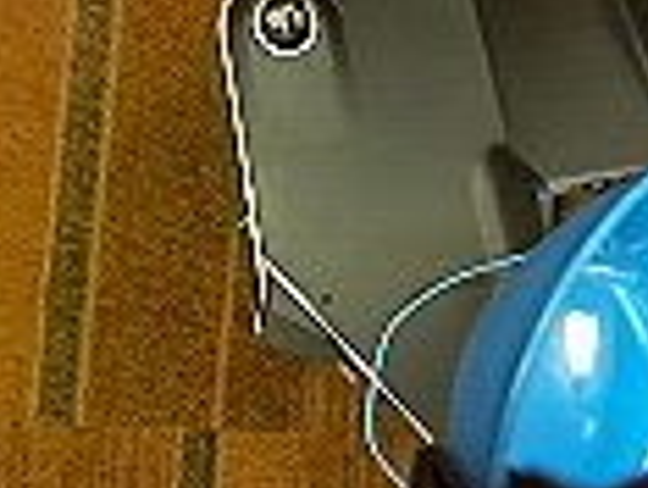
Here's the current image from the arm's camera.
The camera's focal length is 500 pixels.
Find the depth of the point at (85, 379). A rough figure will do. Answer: 70 cm
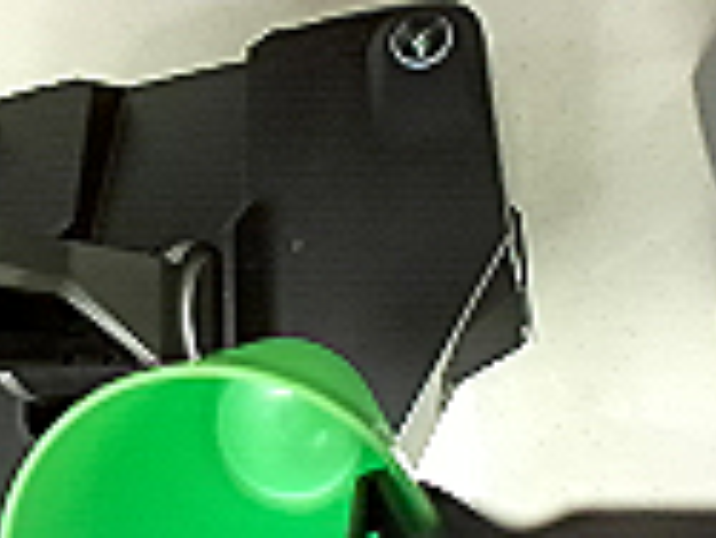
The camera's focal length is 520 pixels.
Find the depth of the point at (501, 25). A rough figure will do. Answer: 78 cm
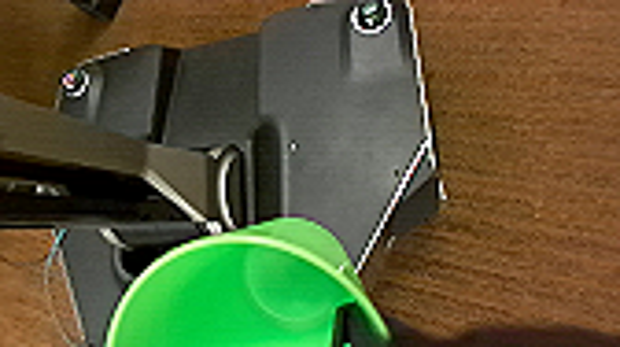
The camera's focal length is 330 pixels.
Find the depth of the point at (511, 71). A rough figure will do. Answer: 67 cm
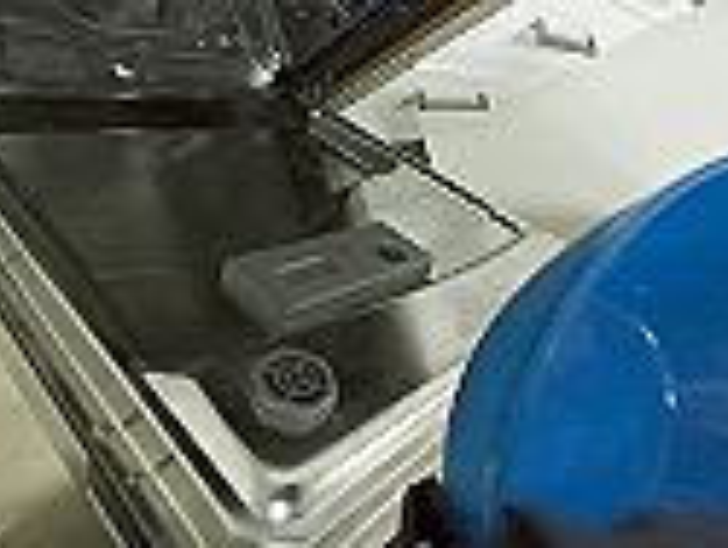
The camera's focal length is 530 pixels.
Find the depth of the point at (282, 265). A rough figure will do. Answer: 44 cm
